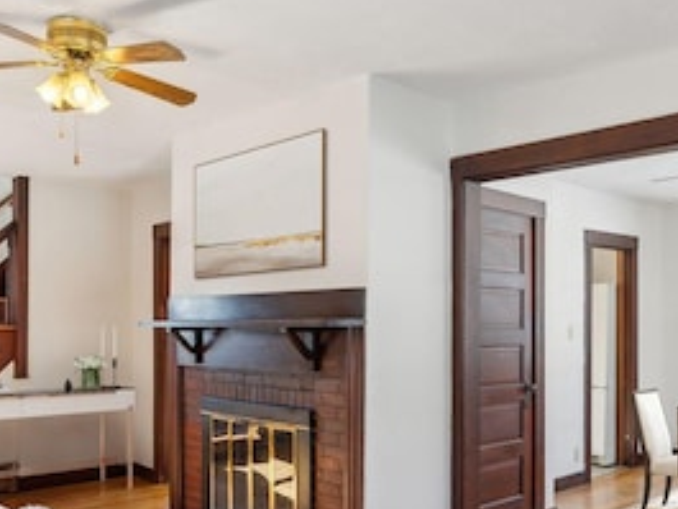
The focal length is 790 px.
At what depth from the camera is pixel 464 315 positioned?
431 cm

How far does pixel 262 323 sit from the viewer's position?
13.8ft

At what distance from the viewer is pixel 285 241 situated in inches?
170

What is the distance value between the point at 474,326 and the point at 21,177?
409cm

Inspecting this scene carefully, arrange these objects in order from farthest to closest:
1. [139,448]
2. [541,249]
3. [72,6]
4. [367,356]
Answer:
[139,448]
[541,249]
[367,356]
[72,6]

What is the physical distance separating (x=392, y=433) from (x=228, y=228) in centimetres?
159

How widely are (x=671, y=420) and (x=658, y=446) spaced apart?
2696 millimetres

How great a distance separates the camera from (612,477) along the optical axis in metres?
6.78

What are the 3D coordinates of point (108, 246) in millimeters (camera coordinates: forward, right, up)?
(6971, -2047, 50)

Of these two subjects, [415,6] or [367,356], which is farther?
[367,356]

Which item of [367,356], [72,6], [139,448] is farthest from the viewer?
[139,448]

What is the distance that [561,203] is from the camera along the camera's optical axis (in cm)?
661

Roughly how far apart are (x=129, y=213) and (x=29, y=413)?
2.10 meters

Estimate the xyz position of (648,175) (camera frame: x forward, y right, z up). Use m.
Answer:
(6.41, 2.45, 0.61)

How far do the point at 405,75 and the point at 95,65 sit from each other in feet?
5.00

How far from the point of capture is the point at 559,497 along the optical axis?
594 cm

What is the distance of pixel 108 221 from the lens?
700 cm

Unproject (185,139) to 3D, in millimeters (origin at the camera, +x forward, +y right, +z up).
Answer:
(5099, -986, 719)

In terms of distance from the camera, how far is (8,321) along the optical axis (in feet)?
21.3

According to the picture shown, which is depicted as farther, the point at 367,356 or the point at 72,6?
the point at 367,356

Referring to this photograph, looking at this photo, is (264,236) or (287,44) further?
(264,236)

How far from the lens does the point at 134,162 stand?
236 inches

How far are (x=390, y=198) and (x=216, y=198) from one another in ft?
4.13
